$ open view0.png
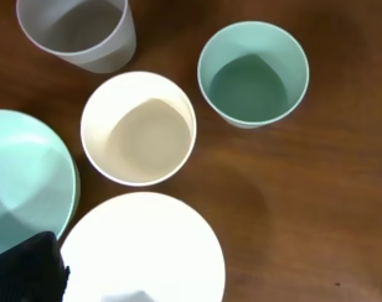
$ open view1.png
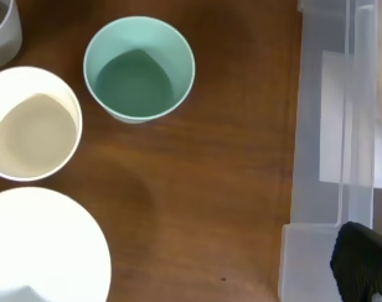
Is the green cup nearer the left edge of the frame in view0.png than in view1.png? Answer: no
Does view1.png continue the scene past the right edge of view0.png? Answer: yes
